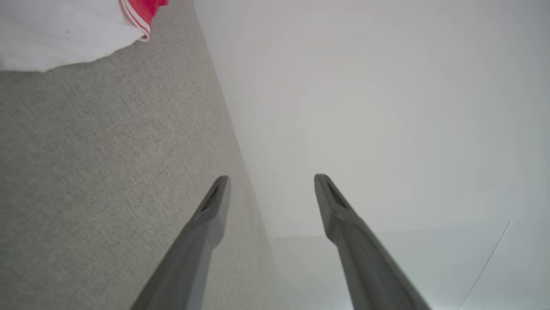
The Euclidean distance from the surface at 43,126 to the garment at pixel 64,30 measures seven centimetres.
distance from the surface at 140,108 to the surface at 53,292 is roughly fourteen centimetres
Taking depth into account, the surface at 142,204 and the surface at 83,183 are five centimetres apart.
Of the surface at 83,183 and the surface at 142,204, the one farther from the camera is the surface at 142,204.
